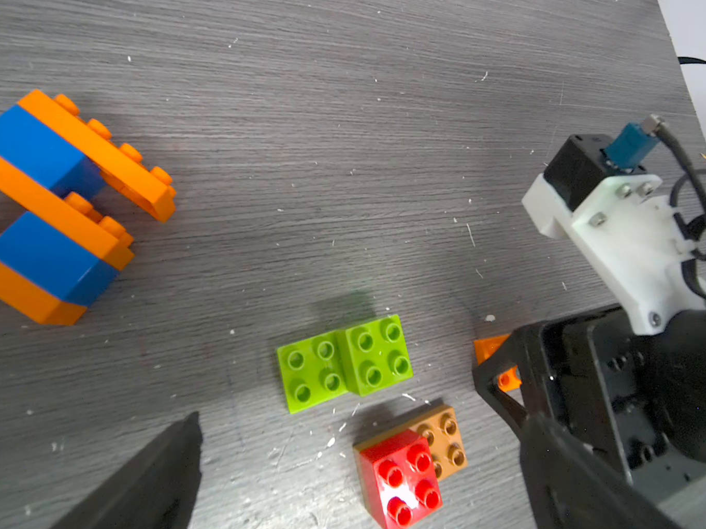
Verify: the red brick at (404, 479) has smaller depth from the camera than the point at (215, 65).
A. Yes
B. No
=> A. Yes
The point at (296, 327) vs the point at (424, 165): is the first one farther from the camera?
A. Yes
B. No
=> B. No
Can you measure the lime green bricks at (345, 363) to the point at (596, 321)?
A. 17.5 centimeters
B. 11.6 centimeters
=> B. 11.6 centimeters
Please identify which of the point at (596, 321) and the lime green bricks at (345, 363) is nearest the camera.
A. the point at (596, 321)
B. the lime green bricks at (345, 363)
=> A. the point at (596, 321)
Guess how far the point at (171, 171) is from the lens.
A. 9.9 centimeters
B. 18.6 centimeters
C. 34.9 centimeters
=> B. 18.6 centimeters
